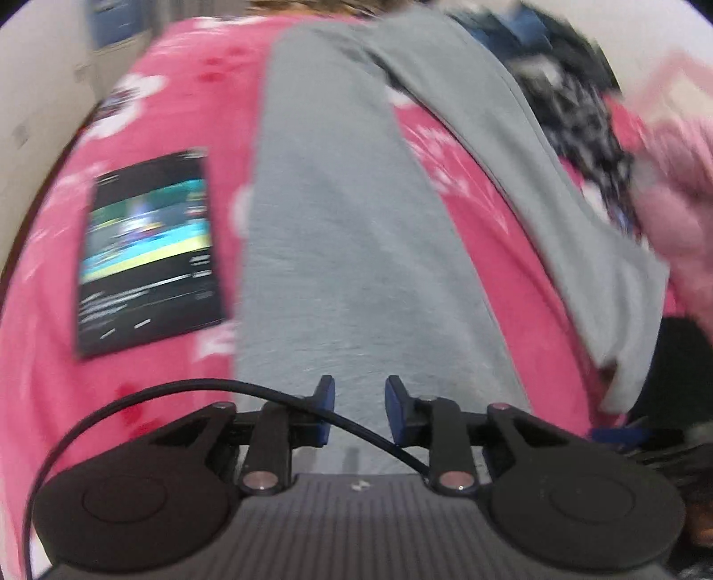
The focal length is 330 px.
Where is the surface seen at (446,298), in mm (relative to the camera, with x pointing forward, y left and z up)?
(300, -79, 9)

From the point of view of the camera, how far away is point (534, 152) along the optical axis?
1.297 feet

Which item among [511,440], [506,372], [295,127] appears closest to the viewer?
[511,440]

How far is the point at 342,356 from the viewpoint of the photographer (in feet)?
0.882

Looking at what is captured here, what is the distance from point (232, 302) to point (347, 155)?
22.1 centimetres

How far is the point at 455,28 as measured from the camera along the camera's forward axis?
0.505 meters

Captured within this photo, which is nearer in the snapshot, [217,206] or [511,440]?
[511,440]

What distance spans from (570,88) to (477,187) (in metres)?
0.387

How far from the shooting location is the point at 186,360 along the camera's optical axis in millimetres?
241

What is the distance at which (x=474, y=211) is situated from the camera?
0.355 m

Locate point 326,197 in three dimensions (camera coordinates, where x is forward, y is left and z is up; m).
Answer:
(0.334, 0.035, 0.114)

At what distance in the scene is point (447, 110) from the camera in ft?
1.398

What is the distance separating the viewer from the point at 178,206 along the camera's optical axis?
301mm

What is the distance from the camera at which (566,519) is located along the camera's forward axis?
43 mm

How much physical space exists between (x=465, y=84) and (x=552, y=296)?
0.392 metres

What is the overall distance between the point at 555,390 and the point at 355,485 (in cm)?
29.6

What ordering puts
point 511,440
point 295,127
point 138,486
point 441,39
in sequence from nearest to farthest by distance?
point 138,486 → point 511,440 → point 295,127 → point 441,39

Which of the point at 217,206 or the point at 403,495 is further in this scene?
the point at 217,206

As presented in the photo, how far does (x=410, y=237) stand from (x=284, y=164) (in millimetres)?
165

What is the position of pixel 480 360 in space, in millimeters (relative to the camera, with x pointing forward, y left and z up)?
(280, -106, -47)

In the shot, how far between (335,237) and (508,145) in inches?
11.92

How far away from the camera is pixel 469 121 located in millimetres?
420

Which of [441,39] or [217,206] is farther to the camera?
[441,39]
